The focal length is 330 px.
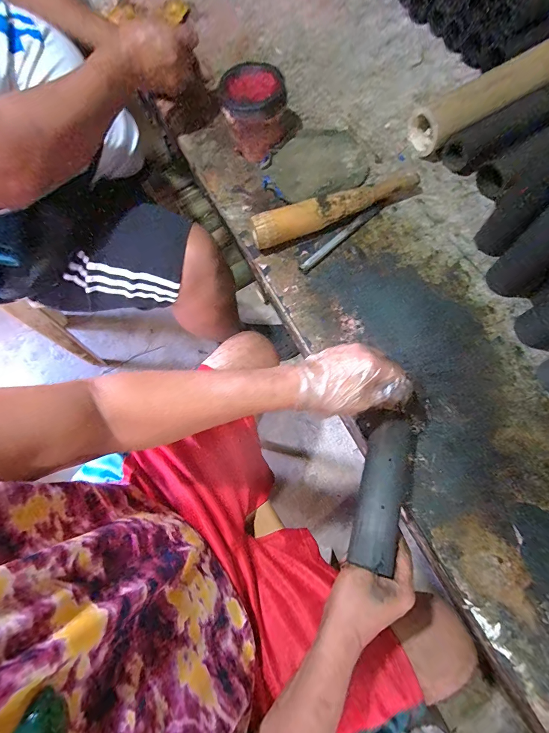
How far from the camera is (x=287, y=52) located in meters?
0.694

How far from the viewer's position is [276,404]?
14.01 inches

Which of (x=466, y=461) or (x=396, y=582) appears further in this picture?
(x=466, y=461)

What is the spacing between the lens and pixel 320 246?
1.731 feet

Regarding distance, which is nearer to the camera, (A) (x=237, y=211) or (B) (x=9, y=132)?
(B) (x=9, y=132)

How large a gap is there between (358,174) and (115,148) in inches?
16.77

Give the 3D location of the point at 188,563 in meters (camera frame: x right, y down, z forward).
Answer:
(-0.092, 0.209, 0.350)

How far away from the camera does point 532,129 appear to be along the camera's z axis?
19.67 inches

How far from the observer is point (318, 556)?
521 mm

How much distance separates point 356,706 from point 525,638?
0.208 m

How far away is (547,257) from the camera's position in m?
0.444

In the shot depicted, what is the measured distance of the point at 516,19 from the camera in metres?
0.562

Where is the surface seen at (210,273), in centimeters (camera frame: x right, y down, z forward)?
(-11.7, -17.0, 59.9)

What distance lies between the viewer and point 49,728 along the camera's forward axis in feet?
0.546

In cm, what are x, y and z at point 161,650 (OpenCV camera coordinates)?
(-9.1, 22.9, 26.6)

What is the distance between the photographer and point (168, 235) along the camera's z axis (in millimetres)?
621

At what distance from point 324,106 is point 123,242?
18.11 inches

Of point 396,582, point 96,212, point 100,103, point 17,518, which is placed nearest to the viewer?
point 17,518

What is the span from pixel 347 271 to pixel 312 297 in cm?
7.1

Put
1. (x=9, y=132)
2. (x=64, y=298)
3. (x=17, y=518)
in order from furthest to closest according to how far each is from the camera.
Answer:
(x=64, y=298)
(x=9, y=132)
(x=17, y=518)

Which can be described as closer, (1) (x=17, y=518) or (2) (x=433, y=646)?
(1) (x=17, y=518)

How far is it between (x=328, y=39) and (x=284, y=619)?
3.491 feet

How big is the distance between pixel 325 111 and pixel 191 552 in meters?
0.766
